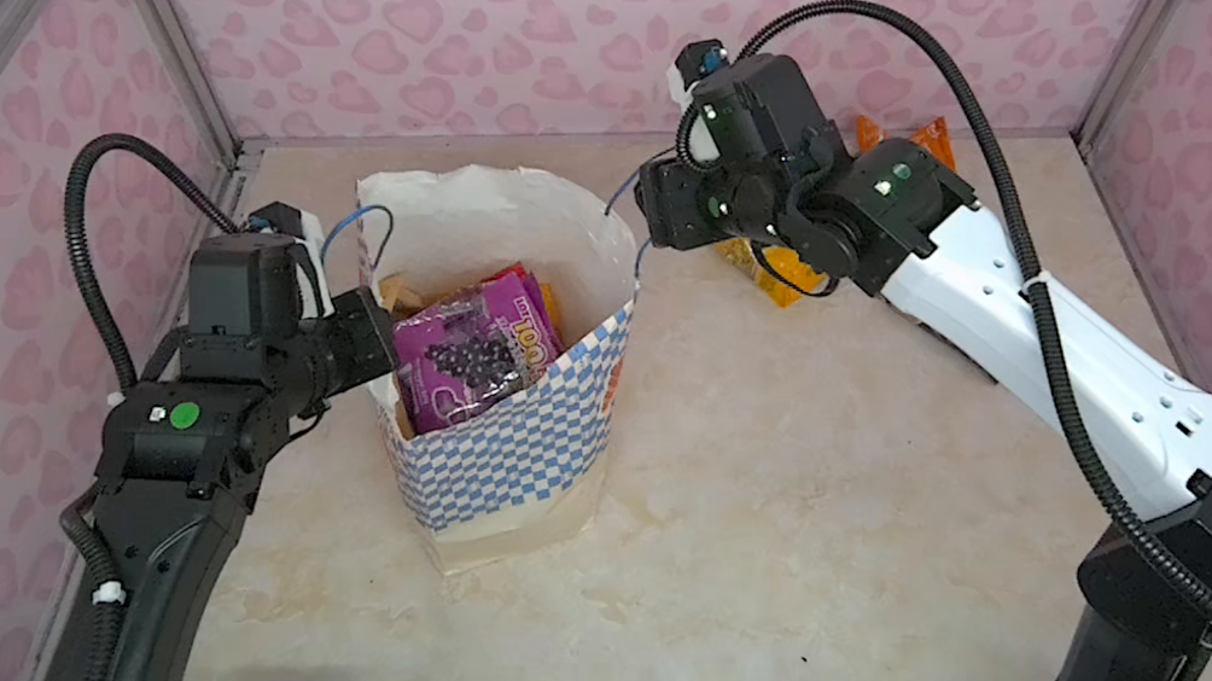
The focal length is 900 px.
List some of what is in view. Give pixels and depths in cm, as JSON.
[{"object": "purple grape candy bag", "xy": [452, 359], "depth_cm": 79.6}]
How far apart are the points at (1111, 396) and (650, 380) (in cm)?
58.7
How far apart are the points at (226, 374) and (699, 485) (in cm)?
53.3
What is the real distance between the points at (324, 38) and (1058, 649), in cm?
103.3
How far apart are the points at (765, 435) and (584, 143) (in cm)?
47.4
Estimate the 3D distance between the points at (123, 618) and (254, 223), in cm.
28.2
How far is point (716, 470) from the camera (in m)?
0.935
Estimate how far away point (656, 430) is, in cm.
96.6
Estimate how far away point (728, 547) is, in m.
0.883
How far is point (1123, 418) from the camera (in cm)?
45.6
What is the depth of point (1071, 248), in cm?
113.2
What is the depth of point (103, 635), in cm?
42.1
